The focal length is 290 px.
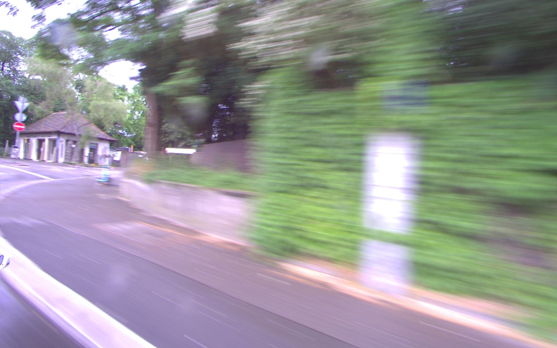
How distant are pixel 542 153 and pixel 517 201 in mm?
552

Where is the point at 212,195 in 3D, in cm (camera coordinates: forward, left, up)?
(586, 138, -26)

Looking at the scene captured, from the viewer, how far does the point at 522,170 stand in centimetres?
324

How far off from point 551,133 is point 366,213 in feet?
7.21

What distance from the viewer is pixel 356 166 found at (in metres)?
4.26

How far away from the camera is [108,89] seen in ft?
92.8

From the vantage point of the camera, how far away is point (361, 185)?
13.8ft

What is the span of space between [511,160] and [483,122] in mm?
531

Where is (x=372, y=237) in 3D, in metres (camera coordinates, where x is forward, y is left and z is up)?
(3.81, -1.24, -0.71)

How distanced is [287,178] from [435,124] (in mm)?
2203

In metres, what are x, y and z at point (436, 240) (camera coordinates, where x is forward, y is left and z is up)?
(3.61, -1.98, -0.72)

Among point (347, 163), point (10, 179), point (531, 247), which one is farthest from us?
point (10, 179)

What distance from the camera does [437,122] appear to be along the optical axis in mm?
3681

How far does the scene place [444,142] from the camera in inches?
145

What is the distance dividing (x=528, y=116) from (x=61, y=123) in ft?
129

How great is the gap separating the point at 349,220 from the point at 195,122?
11.8 m

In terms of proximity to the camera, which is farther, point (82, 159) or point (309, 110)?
point (82, 159)

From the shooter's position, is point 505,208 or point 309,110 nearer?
point 505,208

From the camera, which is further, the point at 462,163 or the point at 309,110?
the point at 309,110

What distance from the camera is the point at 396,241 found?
3.66m

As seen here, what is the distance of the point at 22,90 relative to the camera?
125ft

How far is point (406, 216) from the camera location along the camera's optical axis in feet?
12.3

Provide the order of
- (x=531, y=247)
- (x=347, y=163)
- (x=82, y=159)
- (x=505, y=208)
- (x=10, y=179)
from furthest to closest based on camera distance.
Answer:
(x=82, y=159) → (x=10, y=179) → (x=347, y=163) → (x=505, y=208) → (x=531, y=247)
